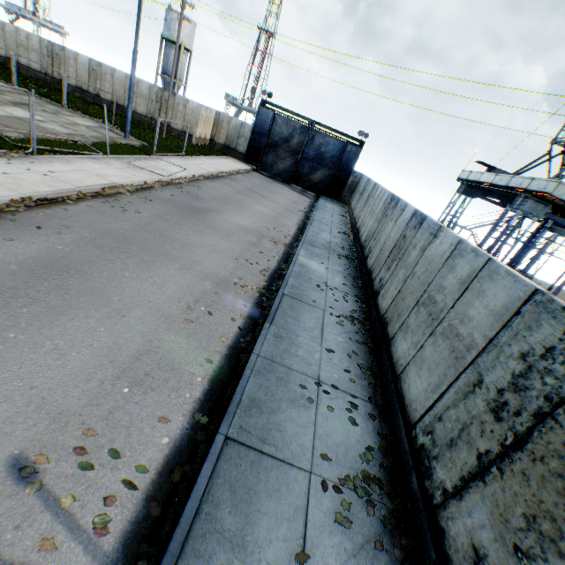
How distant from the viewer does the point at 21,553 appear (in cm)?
266

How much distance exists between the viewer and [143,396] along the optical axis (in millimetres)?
4391

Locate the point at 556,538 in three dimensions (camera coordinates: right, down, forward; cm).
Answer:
(231, 215, 238)

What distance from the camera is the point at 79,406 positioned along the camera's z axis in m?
3.94

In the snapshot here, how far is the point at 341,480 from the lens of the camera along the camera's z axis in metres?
4.12

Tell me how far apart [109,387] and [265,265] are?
6.59 meters

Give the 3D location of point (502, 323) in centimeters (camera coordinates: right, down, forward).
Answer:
(299, 56, 384)

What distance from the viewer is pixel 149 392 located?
4488 millimetres

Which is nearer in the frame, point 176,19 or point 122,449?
point 122,449

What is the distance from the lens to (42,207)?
808cm

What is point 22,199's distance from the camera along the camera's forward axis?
25.7 feet

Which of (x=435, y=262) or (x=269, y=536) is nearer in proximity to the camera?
(x=269, y=536)

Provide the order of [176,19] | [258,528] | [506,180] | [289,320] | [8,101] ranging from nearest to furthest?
[258,528]
[289,320]
[8,101]
[506,180]
[176,19]

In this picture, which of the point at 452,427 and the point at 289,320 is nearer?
the point at 452,427

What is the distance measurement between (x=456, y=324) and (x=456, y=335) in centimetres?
22

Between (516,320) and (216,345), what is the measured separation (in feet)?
16.4

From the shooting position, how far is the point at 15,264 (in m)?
5.82

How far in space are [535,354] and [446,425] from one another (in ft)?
5.22

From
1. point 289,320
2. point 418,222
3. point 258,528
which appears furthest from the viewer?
point 418,222

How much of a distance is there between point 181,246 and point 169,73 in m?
45.5

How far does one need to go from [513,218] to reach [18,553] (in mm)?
23572

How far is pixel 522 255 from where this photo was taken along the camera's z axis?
20.6 metres

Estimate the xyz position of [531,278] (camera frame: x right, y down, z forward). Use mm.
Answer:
(24415, -389, 27656)
